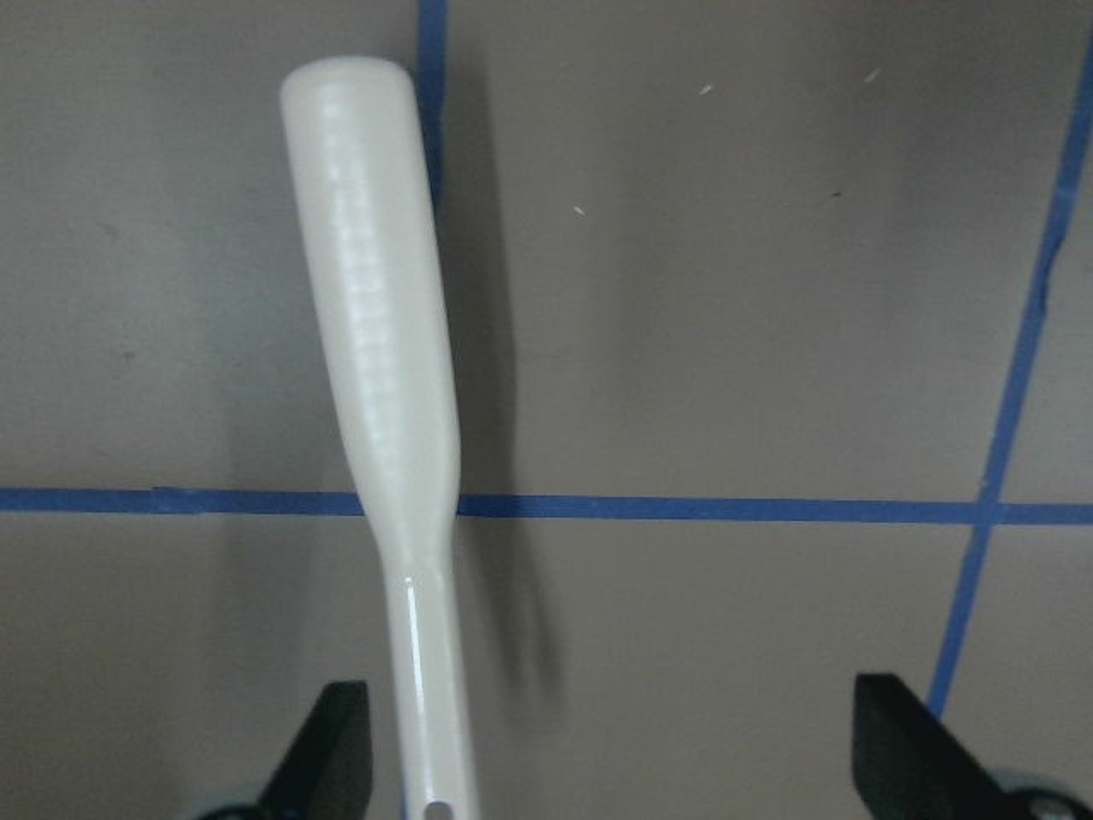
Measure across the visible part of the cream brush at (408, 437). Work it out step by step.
Real span ≈ 3.7 cm
Edges: (344, 448), (458, 429)
Span in pixels = √((458 − 344)² + (448 − 429)²) = 116 px
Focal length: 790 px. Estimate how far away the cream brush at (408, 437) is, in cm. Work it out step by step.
Depth = focal length × real span / span in pixels = 790 × 3.7 / 116 = 25.2 cm
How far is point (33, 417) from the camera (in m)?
0.294
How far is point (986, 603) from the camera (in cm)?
35.7
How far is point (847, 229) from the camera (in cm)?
30.1
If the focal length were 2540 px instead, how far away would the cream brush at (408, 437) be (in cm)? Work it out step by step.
Depth = focal length × real span / span in pixels = 2540 × 3.7 / 116 = 81.0 cm
